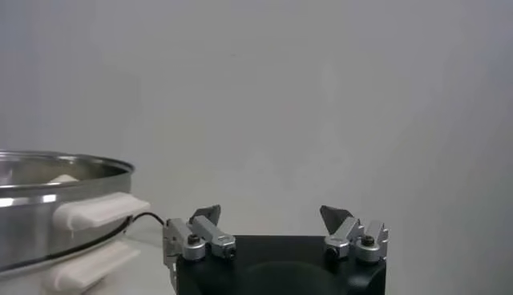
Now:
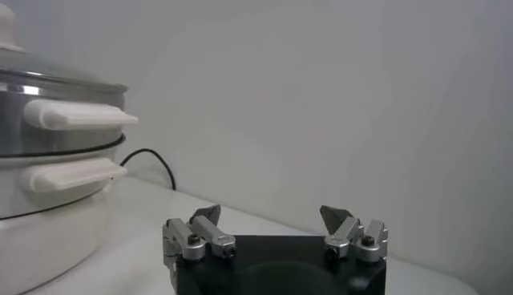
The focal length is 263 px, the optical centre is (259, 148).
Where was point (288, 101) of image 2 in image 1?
[278, 157]
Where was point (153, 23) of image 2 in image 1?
[147, 92]
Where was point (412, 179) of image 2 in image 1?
[399, 222]
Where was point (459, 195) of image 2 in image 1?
[443, 235]
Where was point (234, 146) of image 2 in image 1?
[230, 202]
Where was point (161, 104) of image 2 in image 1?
[157, 166]
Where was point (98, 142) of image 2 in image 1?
[111, 228]
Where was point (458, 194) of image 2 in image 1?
[442, 234]
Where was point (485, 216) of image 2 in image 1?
[469, 252]
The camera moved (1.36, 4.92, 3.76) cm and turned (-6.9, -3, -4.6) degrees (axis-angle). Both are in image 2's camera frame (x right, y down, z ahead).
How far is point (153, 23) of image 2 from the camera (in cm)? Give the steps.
Match in image 1: (147, 92)
Lens distortion: small
Without the rotation = (147, 92) rotated by (6.9, 3, 4.6) degrees = (165, 51)
Disparity in y = 51 - 23 = 28 px
Pixels from centre = 51 - 148 = -97 px
Depth = (focal length * move down - pixels from centre * move ahead) / disparity = (263 * 4.92 - (-97) * 3.76) / 28 = (1293.96 - (-364.72)) / 28 = 1658.68 / 28 = 59.2 cm
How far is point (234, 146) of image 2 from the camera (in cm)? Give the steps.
Match in image 1: (230, 202)
Lens distortion: small
Without the rotation = (230, 202) rotated by (6.9, 3, 4.6) degrees = (241, 168)
Disparity in y = 168 - 146 = 22 px
Pixels from centre = 168 - 148 = 20 px
Depth = (focal length * move down - pixels from centre * move ahead) / disparity = (263 * 4.92 - 20 * 3.76) / 22 = (1293.96 - 75.2) / 22 = 1218.76 / 22 = 55.4 cm
